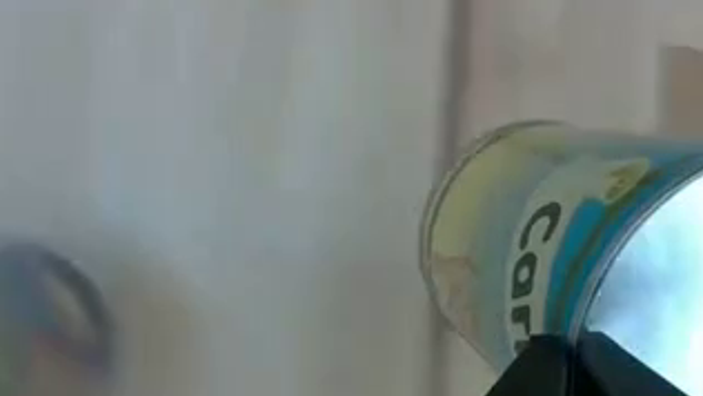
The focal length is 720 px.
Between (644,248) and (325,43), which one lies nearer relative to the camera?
(644,248)

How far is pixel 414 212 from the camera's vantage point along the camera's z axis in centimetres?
25.4

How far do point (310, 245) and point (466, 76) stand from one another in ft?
0.336

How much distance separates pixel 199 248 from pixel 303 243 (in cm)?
3.4

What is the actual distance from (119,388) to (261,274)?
0.058m

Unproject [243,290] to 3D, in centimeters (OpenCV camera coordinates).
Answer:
(-3.5, 3.1, 25.4)

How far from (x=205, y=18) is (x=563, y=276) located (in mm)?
185

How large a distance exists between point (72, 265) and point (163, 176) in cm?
4.1

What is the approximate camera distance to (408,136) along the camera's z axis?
255 mm

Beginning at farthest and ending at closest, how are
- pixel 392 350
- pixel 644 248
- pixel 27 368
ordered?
1. pixel 392 350
2. pixel 27 368
3. pixel 644 248

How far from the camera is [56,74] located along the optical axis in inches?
10.27

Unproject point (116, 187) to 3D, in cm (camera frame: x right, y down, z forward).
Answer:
(-7.5, -0.3, 25.8)

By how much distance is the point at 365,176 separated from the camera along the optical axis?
25.5 centimetres

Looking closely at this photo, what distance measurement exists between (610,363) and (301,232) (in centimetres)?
17.4

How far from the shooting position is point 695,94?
29.9cm

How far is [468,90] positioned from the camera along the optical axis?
30.1cm

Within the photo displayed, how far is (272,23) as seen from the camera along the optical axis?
25.9 centimetres

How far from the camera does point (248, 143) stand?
0.843 feet

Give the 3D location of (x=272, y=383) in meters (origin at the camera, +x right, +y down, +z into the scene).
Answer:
(-0.026, 0.063, 0.251)

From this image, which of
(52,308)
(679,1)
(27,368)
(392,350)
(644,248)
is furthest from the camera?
(679,1)

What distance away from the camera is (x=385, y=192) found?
25.4 centimetres

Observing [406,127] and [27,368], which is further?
[406,127]

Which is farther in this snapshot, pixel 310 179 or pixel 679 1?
pixel 679 1
